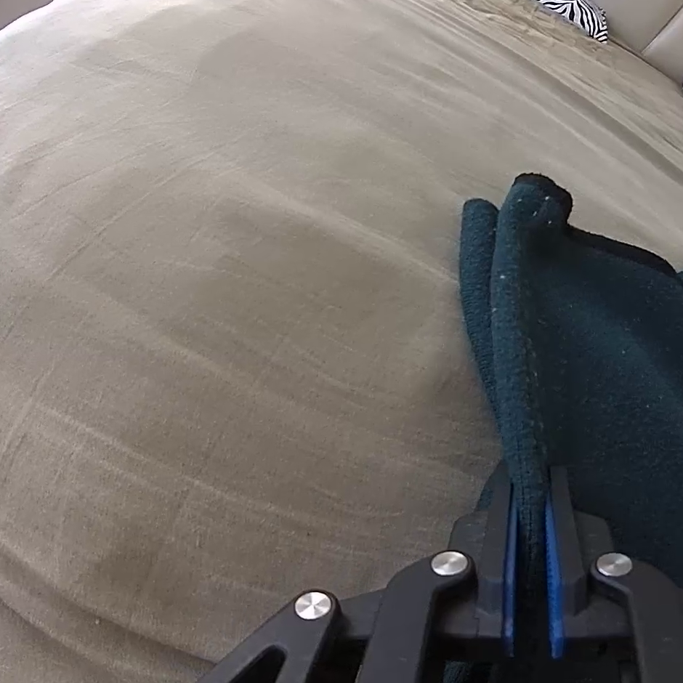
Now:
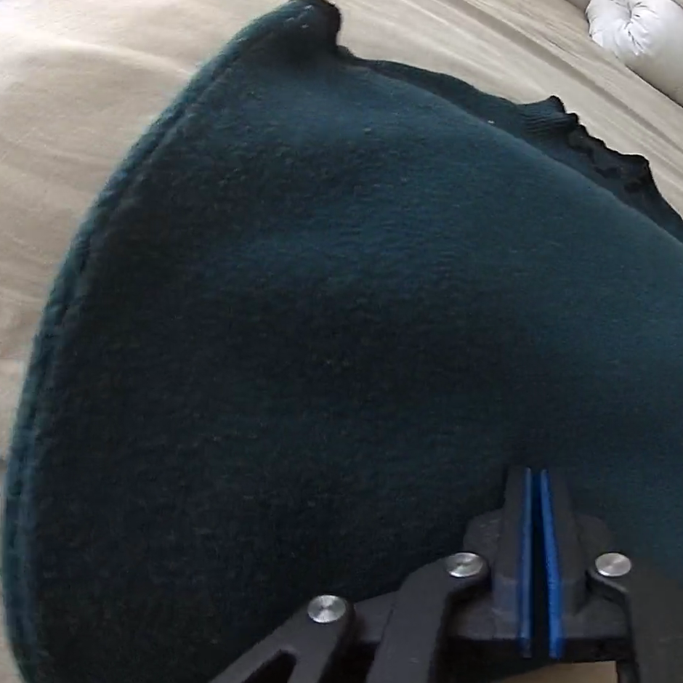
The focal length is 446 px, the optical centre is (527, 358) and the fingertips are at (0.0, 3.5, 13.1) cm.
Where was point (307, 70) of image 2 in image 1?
[552, 257]
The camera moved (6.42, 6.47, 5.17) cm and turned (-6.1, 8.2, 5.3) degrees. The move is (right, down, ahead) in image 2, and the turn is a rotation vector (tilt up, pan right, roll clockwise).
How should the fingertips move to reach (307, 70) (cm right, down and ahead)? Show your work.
In image 1: (552, 257)
Lens distortion: too large to triangulate
Depth ≈ 14.1 cm
Right of the camera ≈ -9.2 cm
Down from the camera ≈ -12.1 cm
From the fingertips = (right, down, depth) - fingertips = (-9.2, -12.1, 14.1) - (0.0, 3.5, 13.1) = (-9.2, -15.6, 1.0) cm
Between the fingers? no
